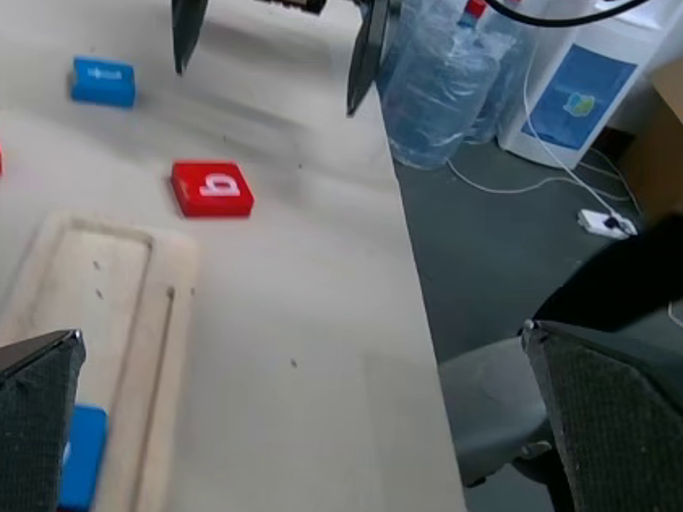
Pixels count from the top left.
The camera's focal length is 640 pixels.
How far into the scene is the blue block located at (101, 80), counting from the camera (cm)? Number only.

31.6

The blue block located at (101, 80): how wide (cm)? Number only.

3.2

